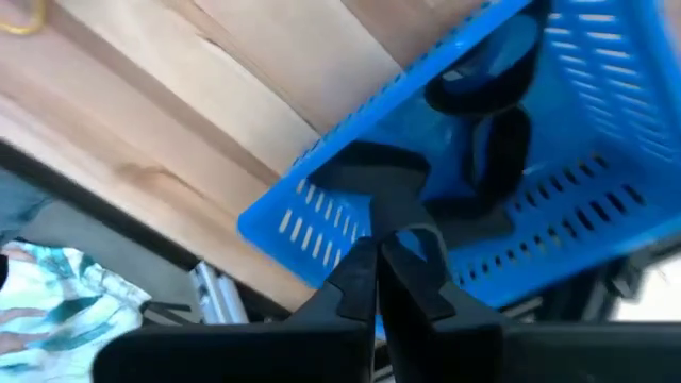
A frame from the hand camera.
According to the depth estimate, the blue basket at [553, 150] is one hundred seventy-three millimetres from the camera.
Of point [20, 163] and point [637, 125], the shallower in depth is point [637, 125].
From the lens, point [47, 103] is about one hundred seventy-seven millimetres away.
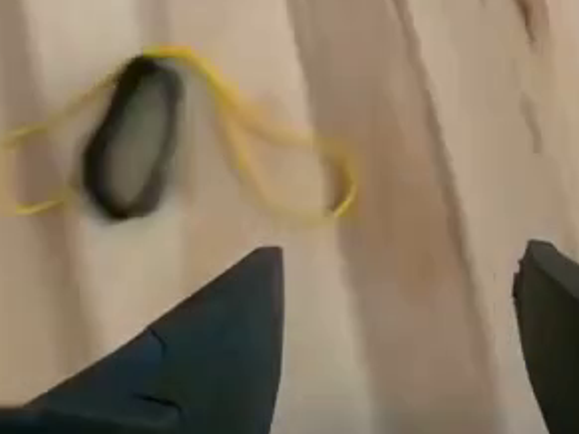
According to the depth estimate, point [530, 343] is ninety-six millimetres from the camera.
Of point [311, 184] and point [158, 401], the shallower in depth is point [158, 401].
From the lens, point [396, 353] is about two hundred twenty-seven millimetres away.
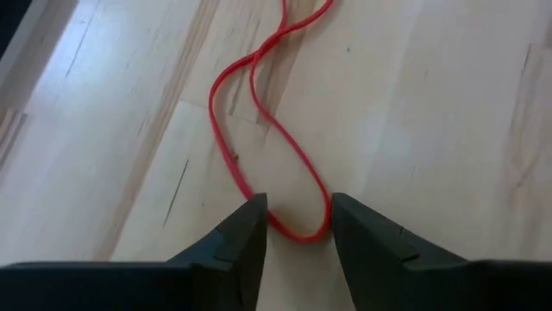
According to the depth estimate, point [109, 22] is one hundred thirteen millimetres from the camera.
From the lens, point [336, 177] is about ninety-six millimetres away.
